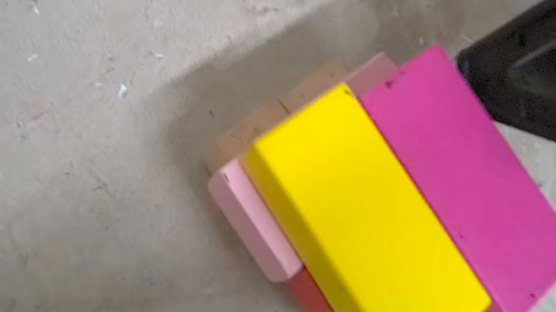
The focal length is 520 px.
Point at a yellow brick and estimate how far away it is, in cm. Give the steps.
Location: (397, 281)
Endpoints: (313, 275), (424, 200)
Size in pixels = √((424 - 313)² + (275 - 200)²) = 134 px
Actual size ≈ 3.1 cm
Distance from the camera = focal length × actual size / size in pixels = 520 × 3.1 / 134 = 12.0 cm
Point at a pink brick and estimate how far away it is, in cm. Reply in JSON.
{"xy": [495, 213], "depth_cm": 12.5}
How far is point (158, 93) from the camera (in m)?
0.158
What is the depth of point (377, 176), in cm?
12.0
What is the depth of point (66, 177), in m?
0.145
